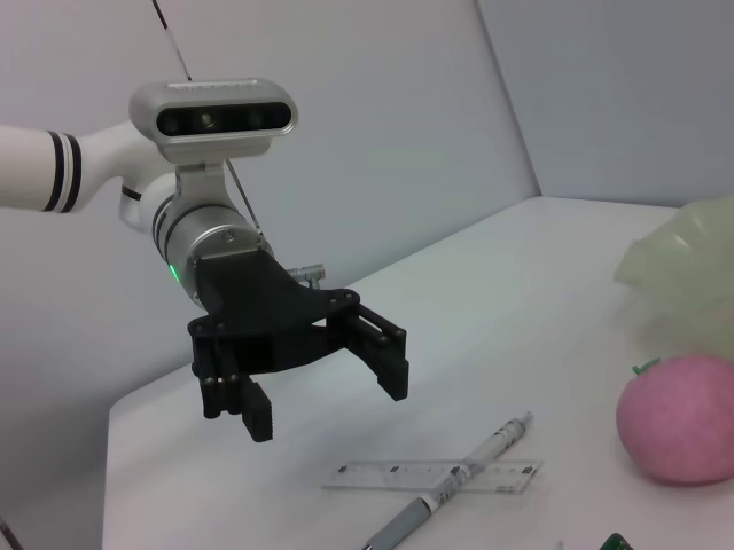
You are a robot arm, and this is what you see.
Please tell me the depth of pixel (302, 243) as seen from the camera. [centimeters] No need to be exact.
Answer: 86 cm
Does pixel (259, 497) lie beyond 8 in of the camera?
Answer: yes
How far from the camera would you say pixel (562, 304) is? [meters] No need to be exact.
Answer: 0.59 m
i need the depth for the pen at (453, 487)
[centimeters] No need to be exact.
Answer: 40 cm
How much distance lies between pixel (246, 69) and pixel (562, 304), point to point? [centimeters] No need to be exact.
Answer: 45 cm
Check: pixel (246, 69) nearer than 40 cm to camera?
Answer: no
